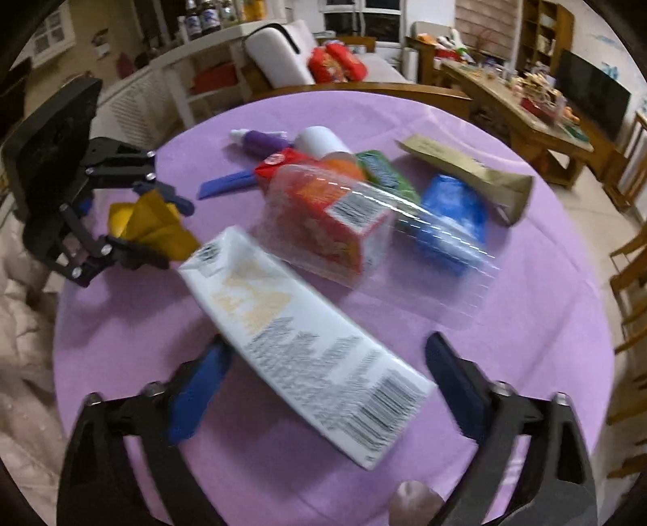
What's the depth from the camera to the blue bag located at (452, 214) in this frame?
151 mm.
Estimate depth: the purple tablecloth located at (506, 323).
126 mm.
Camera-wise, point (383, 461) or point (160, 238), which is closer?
Point (383, 461).
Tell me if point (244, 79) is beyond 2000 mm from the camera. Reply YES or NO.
NO.
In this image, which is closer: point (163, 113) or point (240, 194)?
Point (240, 194).
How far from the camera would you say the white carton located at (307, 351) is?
90 mm.
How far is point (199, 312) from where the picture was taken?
154 mm.
